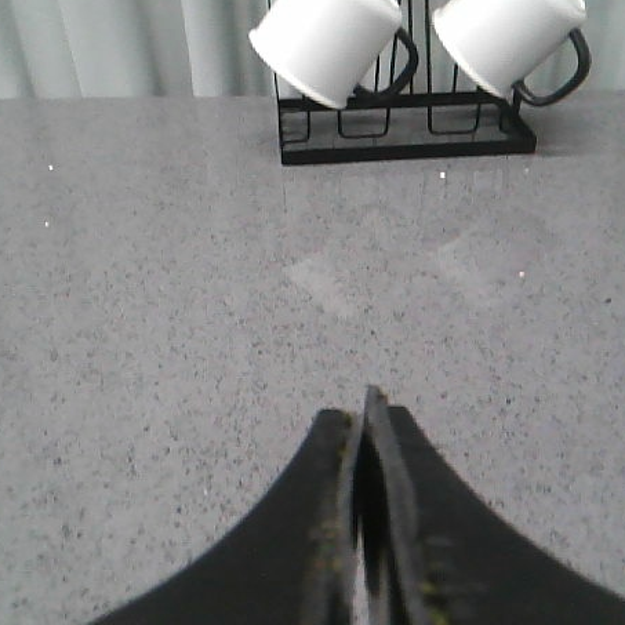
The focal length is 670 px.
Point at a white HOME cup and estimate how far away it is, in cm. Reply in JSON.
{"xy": [497, 37], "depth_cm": 51.7}
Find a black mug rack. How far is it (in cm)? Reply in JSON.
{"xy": [429, 120], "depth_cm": 65.1}
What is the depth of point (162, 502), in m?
0.30
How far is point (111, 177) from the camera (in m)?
0.57
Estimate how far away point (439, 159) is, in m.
0.59
